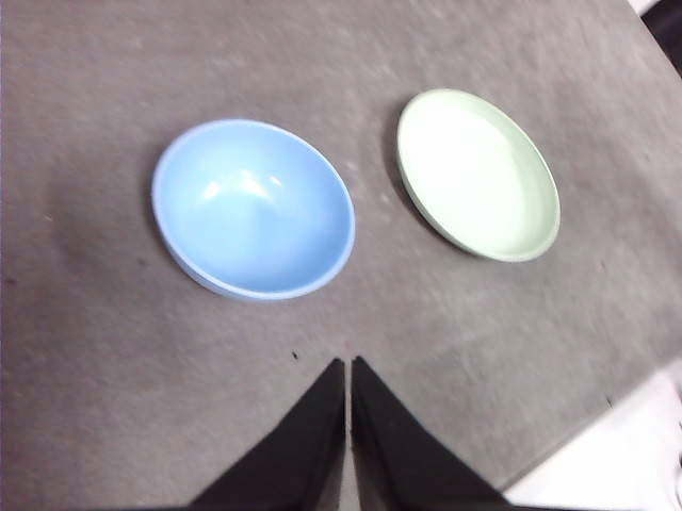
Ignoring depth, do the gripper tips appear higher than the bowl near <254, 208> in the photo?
No
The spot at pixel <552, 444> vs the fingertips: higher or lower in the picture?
Lower
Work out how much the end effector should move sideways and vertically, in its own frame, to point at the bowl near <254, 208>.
Left by 74mm, down by 25mm
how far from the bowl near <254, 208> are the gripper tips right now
Approximately 268mm
